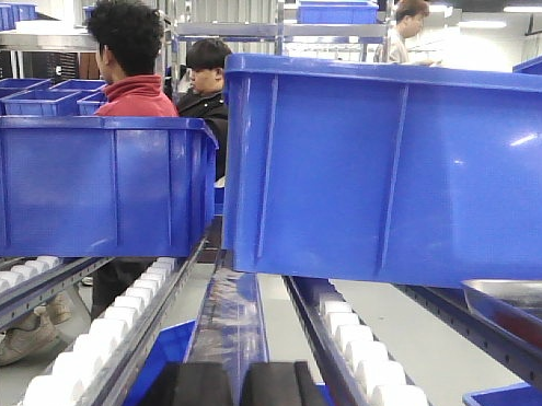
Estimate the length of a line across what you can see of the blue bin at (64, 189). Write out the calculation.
True size ~ 17.1 cm
Endpoints: (64, 117), (64, 255)
Size in the image = 255 - 117 = 138 px
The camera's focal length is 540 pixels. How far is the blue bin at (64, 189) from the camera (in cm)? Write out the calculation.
Depth = focal length * true size / size in the image = 540 * 17.1 / 138 = 66.9 cm
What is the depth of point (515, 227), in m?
0.457
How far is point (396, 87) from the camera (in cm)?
41.4
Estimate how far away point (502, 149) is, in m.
0.445
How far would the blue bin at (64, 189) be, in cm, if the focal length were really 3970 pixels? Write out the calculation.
Depth = focal length * true size / size in the image = 3970 * 17.1 / 138 = 491.9 cm
